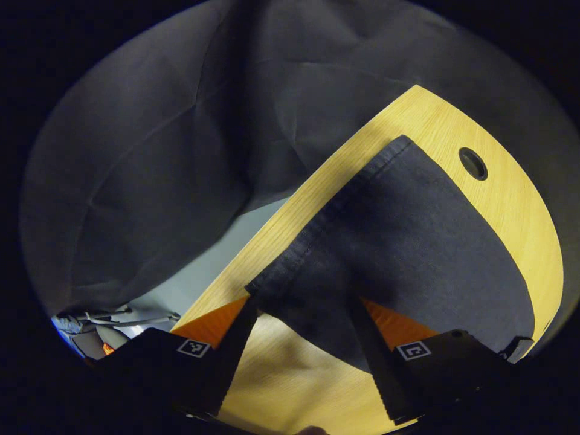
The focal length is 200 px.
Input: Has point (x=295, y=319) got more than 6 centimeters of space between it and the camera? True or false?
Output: True
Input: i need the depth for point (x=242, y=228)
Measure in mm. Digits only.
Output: 1008
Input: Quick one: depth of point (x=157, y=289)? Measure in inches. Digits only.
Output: 39.5
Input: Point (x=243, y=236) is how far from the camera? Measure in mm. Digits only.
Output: 1008
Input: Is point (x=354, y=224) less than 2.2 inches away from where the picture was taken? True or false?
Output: False
